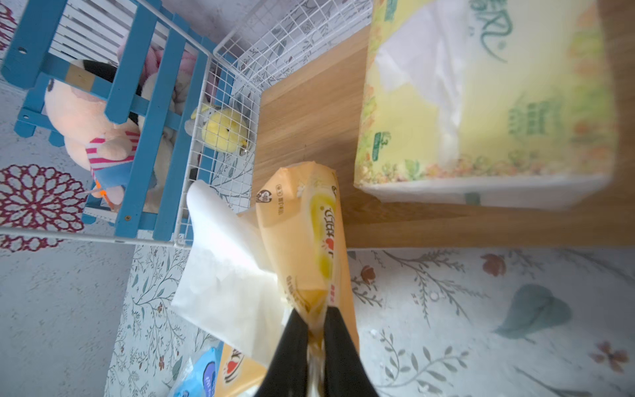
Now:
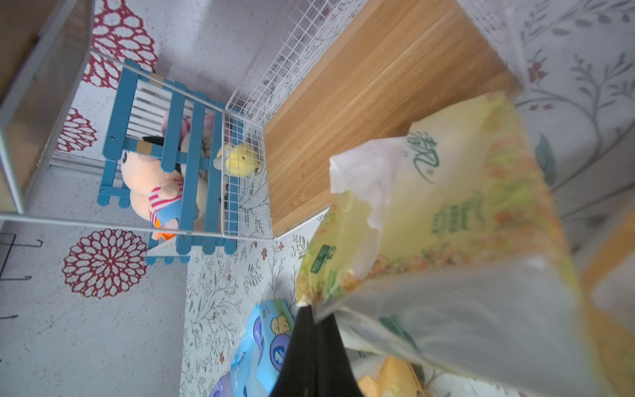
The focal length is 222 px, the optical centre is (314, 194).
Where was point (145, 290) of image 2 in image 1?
[80, 248]
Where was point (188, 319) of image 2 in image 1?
[129, 295]
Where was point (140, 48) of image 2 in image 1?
out of view
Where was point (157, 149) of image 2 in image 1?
[102, 85]
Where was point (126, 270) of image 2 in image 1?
[56, 221]
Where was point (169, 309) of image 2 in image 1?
[109, 274]
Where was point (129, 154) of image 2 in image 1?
[56, 82]
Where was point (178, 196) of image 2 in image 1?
[128, 157]
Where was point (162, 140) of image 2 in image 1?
[112, 73]
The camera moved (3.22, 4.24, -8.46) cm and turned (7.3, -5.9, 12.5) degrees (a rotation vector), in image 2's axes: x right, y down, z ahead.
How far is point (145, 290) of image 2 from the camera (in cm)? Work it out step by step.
In image 1: (80, 248)
Lens distortion: small, but non-square pixels can throw off triangulation
Estimated depth ≈ 62.5 cm
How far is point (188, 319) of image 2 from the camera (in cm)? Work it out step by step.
In image 1: (129, 295)
Lens distortion: small, but non-square pixels can throw off triangulation
Estimated depth ≈ 55.6 cm
